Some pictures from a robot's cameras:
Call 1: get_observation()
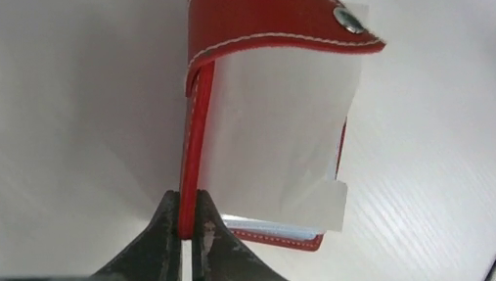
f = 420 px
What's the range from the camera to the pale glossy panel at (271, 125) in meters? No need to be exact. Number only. 0.16
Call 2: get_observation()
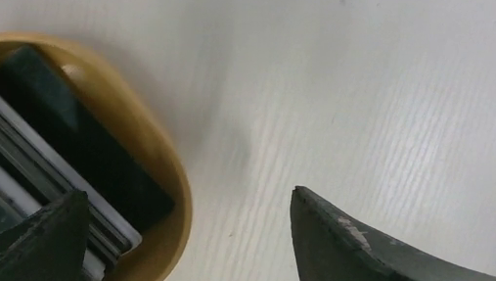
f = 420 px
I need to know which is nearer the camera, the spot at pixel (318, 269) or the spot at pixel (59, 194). spot at pixel (318, 269)
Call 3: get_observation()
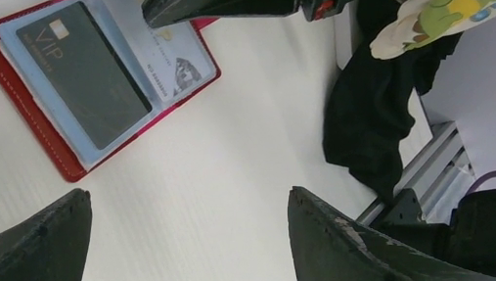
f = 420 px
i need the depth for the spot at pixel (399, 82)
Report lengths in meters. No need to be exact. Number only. 0.49
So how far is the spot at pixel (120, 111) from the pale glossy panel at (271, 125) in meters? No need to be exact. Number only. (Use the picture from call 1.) 0.06
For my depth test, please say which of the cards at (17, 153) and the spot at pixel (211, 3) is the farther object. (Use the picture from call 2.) spot at pixel (211, 3)
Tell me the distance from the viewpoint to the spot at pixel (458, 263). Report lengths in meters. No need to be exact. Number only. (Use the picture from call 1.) 0.28
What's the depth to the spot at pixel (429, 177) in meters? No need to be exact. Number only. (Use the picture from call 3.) 0.59
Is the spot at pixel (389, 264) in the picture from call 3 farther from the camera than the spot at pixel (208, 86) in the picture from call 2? No.
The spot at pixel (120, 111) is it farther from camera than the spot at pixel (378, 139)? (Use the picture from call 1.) No.
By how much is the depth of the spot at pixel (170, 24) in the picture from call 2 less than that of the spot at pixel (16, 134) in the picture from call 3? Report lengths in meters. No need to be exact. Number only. 0.06
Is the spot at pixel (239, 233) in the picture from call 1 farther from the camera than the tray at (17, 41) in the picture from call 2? Yes.
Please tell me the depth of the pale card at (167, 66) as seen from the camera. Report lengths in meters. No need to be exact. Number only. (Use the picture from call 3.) 0.30
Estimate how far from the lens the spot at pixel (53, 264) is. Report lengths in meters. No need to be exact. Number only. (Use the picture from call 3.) 0.10
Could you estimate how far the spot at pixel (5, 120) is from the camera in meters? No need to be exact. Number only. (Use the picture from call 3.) 0.23
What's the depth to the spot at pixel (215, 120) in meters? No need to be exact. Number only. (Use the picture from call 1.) 0.16
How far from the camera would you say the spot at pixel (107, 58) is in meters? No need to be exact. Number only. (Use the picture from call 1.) 0.16
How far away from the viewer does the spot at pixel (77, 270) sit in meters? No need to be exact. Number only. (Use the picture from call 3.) 0.12
